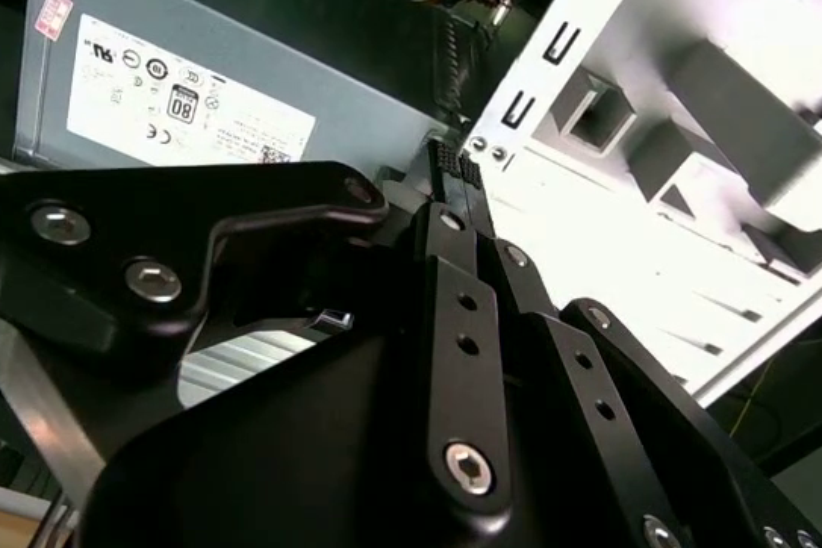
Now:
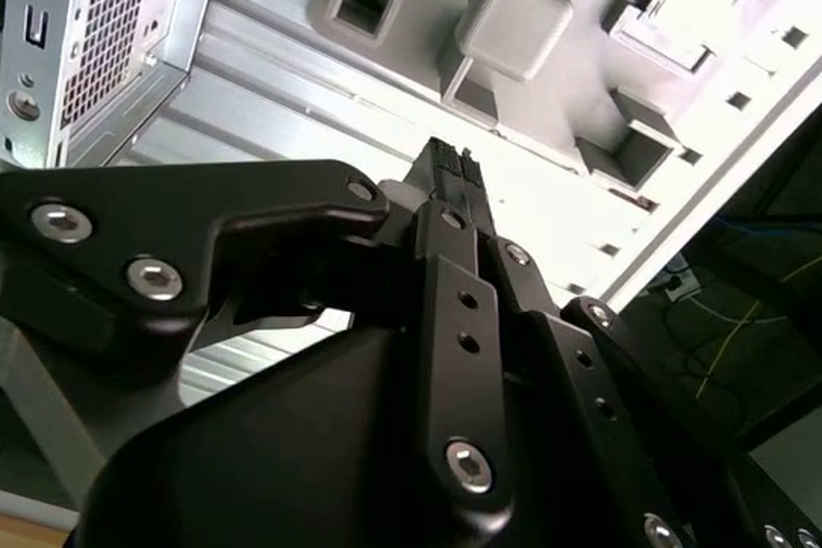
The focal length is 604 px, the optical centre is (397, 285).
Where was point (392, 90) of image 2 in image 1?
[581, 181]
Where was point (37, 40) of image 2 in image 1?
hidden
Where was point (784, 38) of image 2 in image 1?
out of view
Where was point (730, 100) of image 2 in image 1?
out of view
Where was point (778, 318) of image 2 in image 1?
[819, 340]
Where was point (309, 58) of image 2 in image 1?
hidden
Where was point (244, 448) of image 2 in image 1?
on the gripper
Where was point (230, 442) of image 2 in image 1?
on the gripper
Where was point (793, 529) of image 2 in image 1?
on the gripper
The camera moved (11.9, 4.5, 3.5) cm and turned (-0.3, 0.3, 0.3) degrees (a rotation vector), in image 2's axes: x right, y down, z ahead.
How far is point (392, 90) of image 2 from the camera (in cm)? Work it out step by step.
In image 1: (581, 181)
Lens distortion: small
With the camera's turn undone = (581, 181) rotated by (0.3, -0.3, -0.3) degrees = (577, 177)
Parallax in x = 577 − 392 = 185 px
Pixels from centre = 577 − 397 = 180 px
Depth = (focal length × move right − pixels from centre × move ahead) / parallax = (604 × 11.9 − 180 × 3.5) / 185 = (7187.6 − 630) / 185 = 6557.6 / 185 = 35.4 cm
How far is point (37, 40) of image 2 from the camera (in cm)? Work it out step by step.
In image 1: hidden, so can't triangulate
Estimated depth ≈ 16.9 cm
